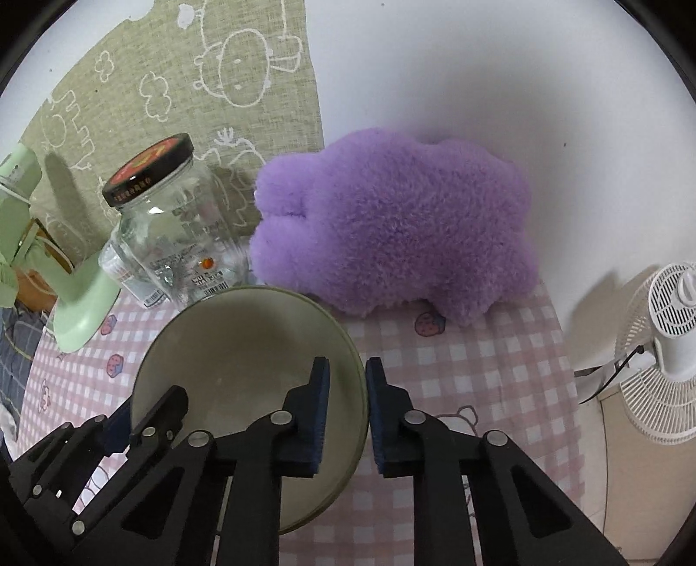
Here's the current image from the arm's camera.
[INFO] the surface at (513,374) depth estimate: 6 in
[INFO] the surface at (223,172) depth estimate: 9 in
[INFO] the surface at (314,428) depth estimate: 3 in
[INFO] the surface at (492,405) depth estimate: 6 in
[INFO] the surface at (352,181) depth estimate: 6 in
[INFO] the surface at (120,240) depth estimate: 6 in
